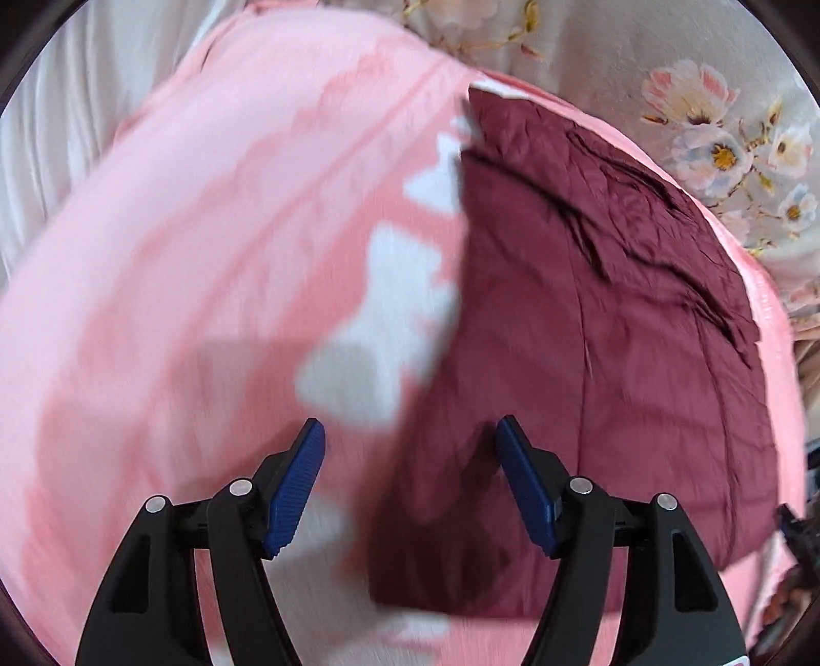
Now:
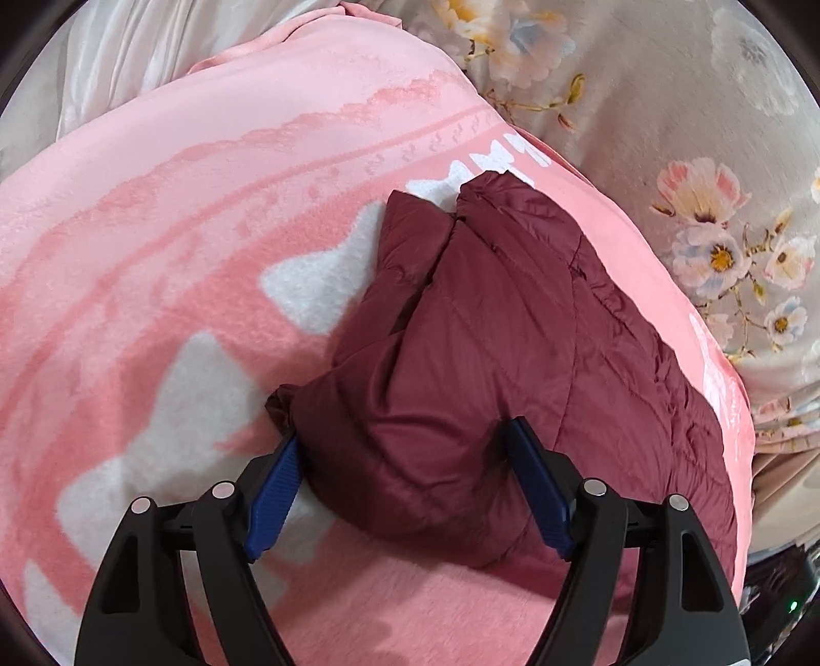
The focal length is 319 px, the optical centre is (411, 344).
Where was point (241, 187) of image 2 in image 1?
[223, 271]
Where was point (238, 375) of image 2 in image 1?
[320, 504]
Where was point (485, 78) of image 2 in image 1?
[430, 28]
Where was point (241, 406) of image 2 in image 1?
[337, 532]
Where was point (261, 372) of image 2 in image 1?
[341, 492]
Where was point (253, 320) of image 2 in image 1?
hidden
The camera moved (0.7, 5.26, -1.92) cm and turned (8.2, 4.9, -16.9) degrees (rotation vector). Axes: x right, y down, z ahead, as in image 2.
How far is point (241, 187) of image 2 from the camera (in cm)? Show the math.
Match in image 1: (223, 271)
Lens distortion: too large to triangulate
Depth ≈ 16.7 cm
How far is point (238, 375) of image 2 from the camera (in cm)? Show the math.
Match in image 1: (320, 504)
Lens distortion: too large to triangulate
Depth ≈ 12.0 cm
